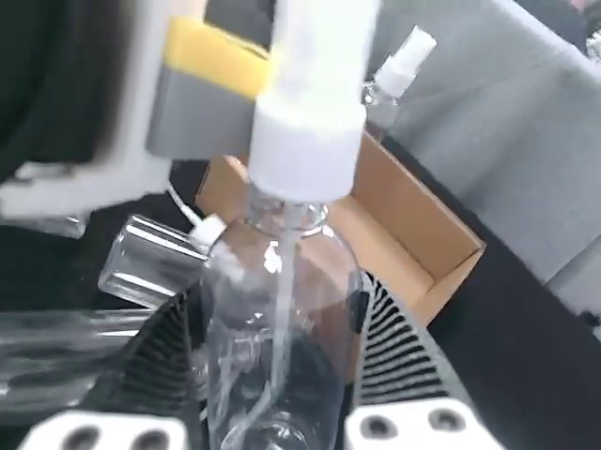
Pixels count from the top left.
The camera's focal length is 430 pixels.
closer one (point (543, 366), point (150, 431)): Point (150, 431)
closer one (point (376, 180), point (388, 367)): Point (388, 367)
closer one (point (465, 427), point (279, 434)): Point (465, 427)
